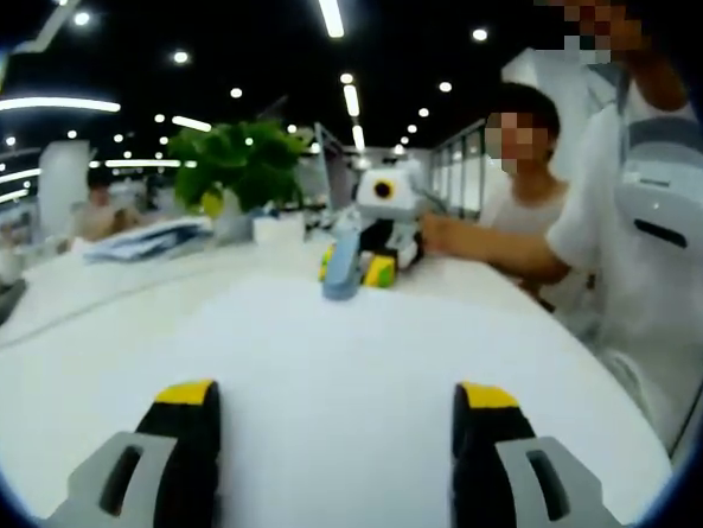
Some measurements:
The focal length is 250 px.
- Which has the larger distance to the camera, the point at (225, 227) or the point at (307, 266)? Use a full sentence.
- Looking at the point at (225, 227) and the point at (307, 266), the one further back is the point at (225, 227).
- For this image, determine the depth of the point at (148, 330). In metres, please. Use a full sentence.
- The scene depth at the point at (148, 330) is 0.153 metres.
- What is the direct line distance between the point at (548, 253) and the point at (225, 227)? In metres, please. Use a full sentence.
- The point at (548, 253) and the point at (225, 227) are 0.621 metres apart.
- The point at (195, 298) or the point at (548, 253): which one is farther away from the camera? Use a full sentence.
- In this photo, of the point at (195, 298) and the point at (548, 253), the more distant one is the point at (548, 253).
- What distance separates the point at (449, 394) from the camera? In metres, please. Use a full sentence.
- Relative to the camera, the point at (449, 394) sits at a depth of 0.116 metres.
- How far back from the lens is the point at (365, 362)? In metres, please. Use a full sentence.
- The distance from the camera to the point at (365, 362) is 0.146 metres.
